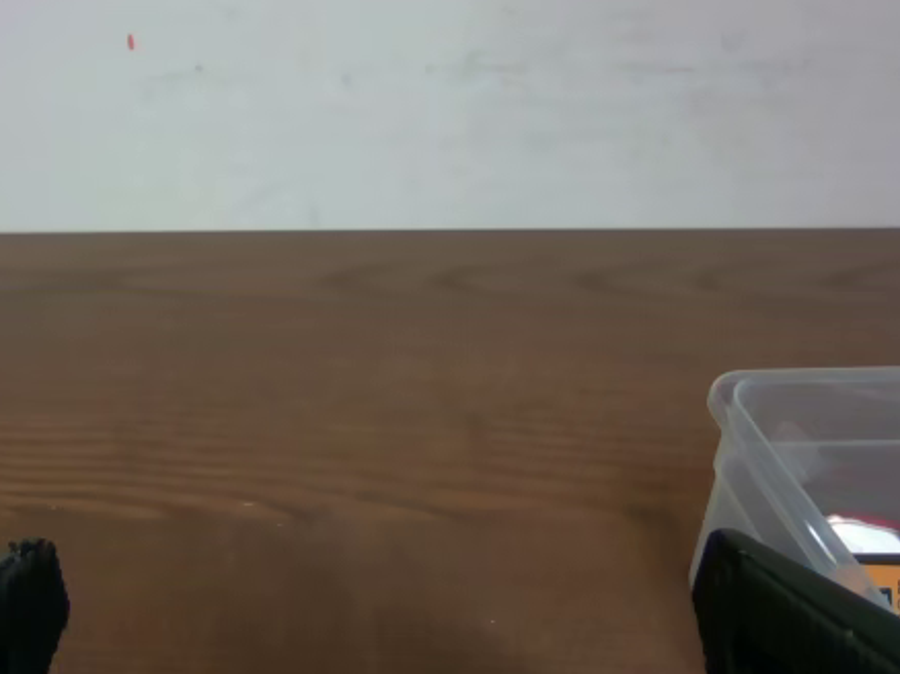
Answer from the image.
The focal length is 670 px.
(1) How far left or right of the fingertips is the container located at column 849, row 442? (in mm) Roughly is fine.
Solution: 194mm right.
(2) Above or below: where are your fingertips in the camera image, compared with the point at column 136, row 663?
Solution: Above.
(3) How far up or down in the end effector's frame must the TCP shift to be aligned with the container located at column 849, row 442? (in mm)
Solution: 83mm down.
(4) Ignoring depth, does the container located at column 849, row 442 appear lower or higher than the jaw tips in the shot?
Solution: Higher.
